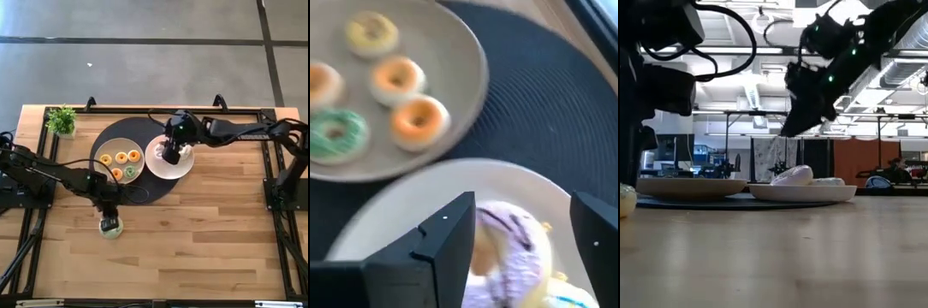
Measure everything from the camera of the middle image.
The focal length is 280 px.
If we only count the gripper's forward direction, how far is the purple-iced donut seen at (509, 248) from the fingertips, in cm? 3.2cm
